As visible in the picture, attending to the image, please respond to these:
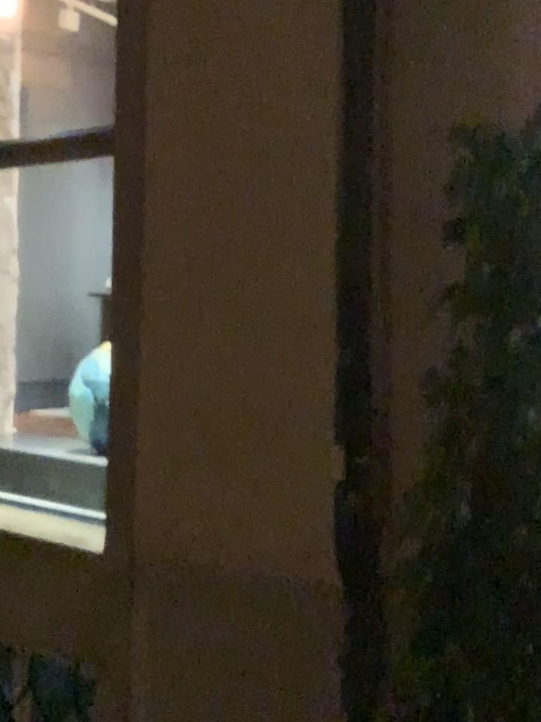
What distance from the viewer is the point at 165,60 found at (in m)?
3.78

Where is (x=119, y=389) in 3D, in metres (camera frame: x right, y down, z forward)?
(-0.48, 0.09, 3.86)

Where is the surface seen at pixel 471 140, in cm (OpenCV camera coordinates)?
(43, -48, 263)

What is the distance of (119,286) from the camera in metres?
3.89

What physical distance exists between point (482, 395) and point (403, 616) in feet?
1.68

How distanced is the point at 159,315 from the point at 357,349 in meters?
0.73

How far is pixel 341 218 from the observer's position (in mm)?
3398

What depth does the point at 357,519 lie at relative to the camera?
10.8ft

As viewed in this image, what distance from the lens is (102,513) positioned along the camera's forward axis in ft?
13.0

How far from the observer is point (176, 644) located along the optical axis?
3.75 meters

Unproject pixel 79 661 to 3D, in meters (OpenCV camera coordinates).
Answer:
(-0.63, 1.00, 4.07)

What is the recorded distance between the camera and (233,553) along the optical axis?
142 inches

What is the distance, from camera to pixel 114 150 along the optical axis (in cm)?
396

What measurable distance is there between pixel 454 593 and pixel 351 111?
141 centimetres

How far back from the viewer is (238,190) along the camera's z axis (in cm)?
359
